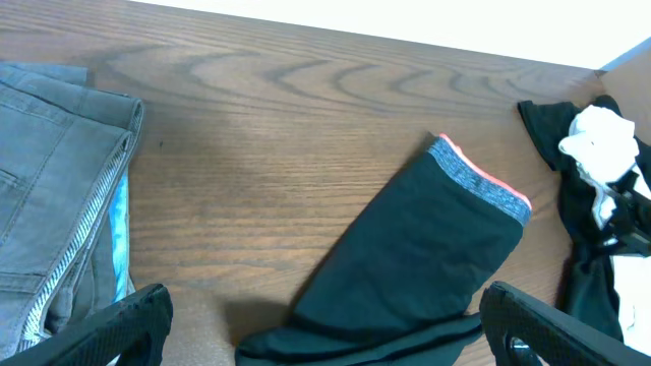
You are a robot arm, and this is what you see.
Q1. If the photo were mistakenly rotated 180 degrees and then flipped top-to-bottom, which side of centre would the grey garment at (68,122) be on, left or right?
A1. right

Q2. Which way, right or left, should you tell someone standing behind the camera and facing the same way to turn so the grey garment at (68,122) is straight ahead?
A2. left

